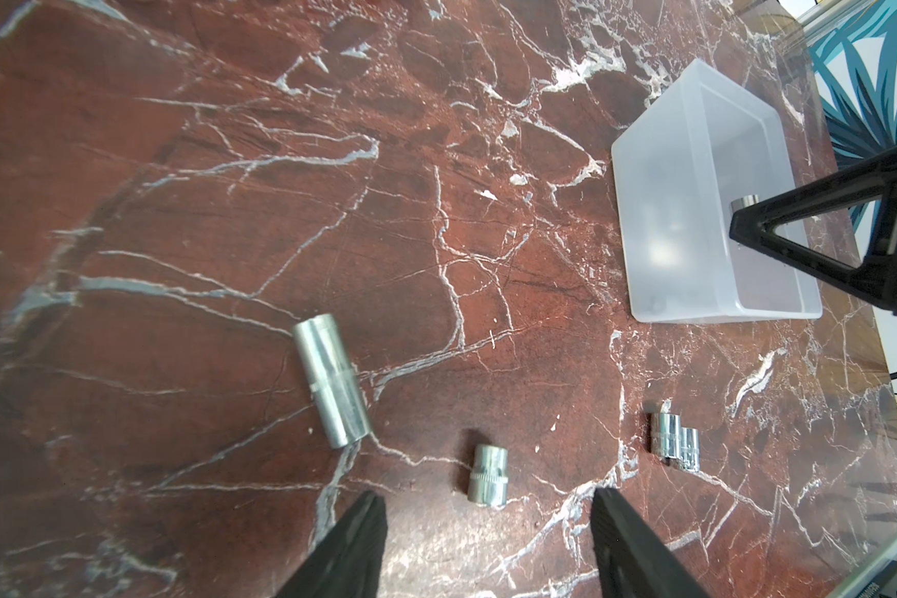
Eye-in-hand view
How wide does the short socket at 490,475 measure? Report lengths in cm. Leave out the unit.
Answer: 1.8
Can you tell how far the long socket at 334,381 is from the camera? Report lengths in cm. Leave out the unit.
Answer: 13.3
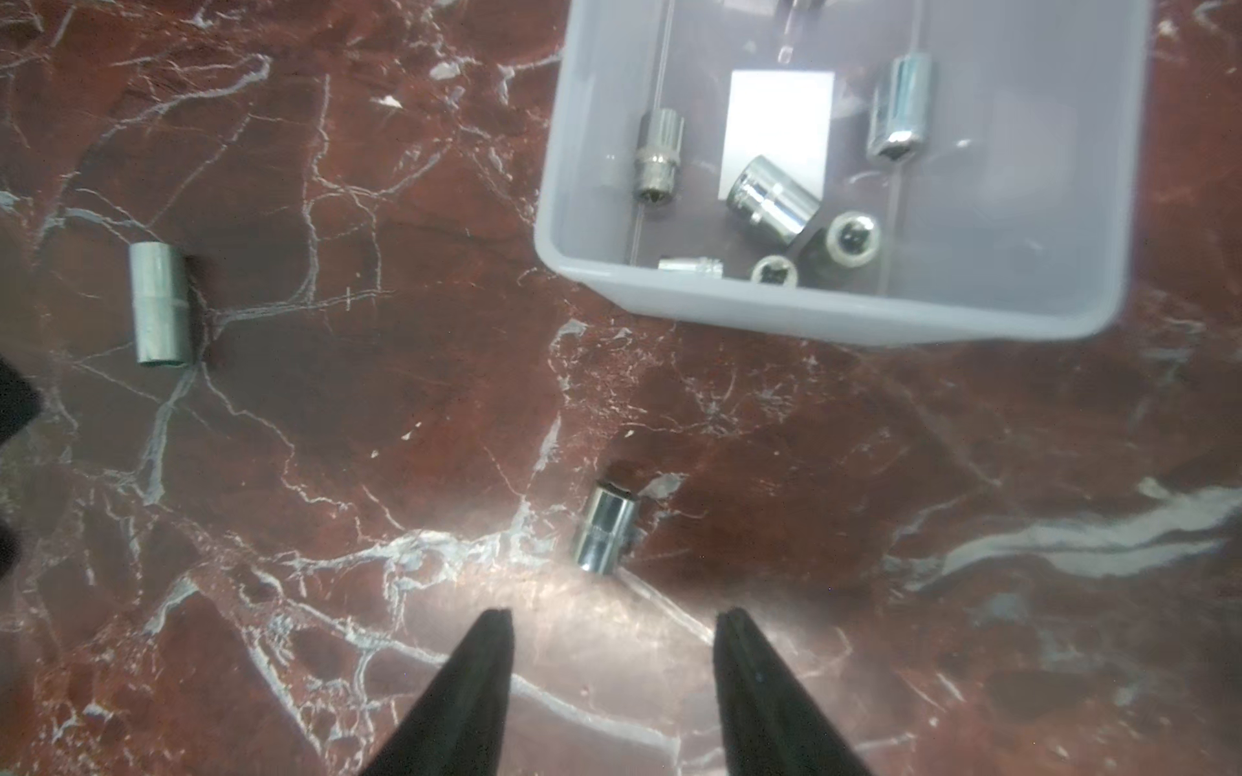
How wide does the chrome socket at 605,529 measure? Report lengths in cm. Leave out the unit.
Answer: 1.7
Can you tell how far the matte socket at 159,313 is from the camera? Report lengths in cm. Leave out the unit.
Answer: 18.0
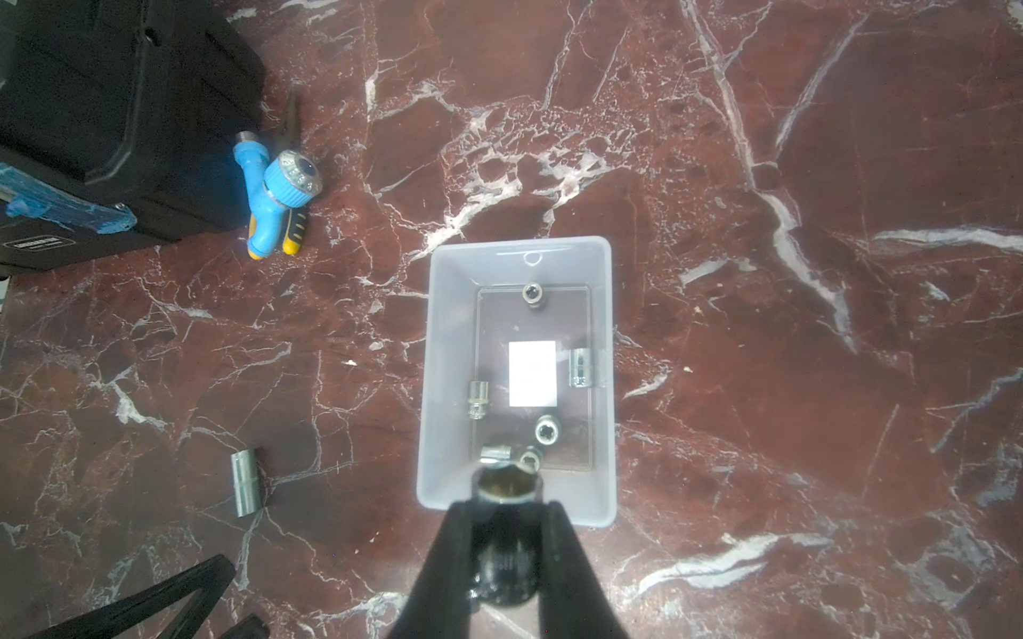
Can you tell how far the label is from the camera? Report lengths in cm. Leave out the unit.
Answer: 27.2
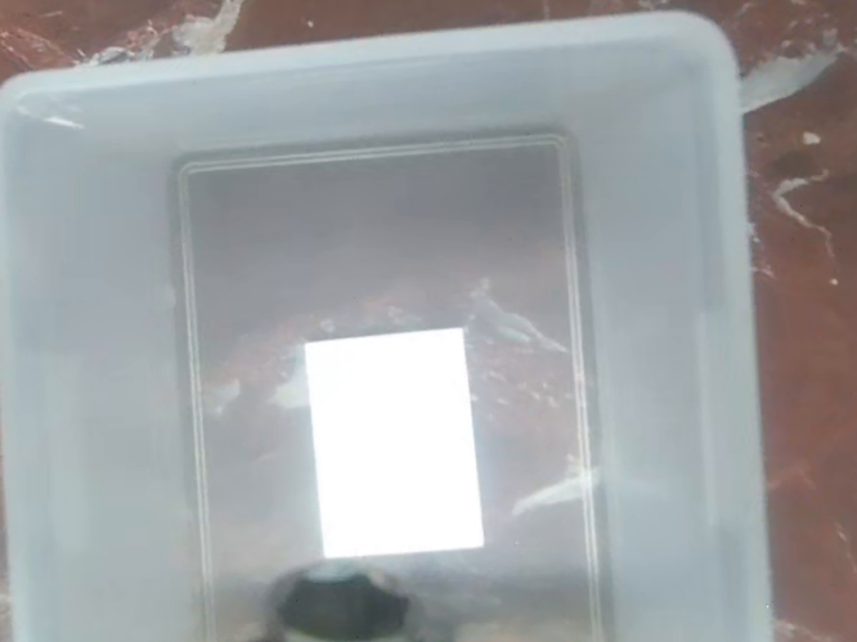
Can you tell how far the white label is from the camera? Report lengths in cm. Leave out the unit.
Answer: 19.5
